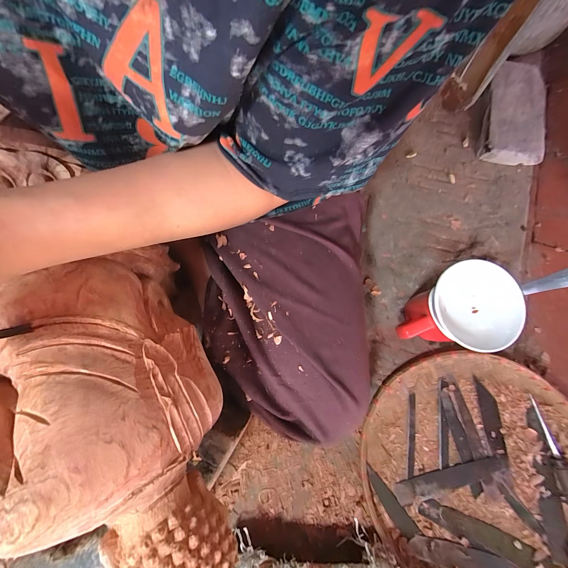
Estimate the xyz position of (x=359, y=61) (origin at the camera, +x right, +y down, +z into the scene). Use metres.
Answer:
(0.037, -0.109, 0.134)

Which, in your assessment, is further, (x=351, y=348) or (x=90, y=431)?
(x=351, y=348)

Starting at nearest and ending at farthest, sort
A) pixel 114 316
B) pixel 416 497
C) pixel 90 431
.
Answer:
pixel 90 431 < pixel 114 316 < pixel 416 497

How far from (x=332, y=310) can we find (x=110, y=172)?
0.218 meters

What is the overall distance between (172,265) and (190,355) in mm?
134

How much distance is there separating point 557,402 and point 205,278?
47.8 centimetres

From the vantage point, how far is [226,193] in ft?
0.685

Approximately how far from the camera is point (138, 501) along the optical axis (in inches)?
5.82

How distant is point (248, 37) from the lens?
120 mm

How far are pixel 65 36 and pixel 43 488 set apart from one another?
0.272 m

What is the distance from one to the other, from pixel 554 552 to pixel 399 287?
0.353m

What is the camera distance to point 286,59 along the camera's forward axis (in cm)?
13.9

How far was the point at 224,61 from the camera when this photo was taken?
0.133m

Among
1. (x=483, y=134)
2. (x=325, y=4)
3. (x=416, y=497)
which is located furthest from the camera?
(x=483, y=134)

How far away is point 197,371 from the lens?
0.208 m

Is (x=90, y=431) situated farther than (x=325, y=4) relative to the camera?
Yes

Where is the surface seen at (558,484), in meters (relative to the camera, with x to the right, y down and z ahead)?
(0.333, 0.244, 0.331)

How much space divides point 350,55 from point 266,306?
0.208 meters

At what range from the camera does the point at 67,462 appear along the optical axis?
0.138 meters

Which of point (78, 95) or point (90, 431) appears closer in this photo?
point (90, 431)

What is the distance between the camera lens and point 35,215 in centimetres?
14.0

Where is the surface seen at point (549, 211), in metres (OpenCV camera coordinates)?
(0.493, -0.135, 0.506)

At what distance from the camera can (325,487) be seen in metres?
0.349
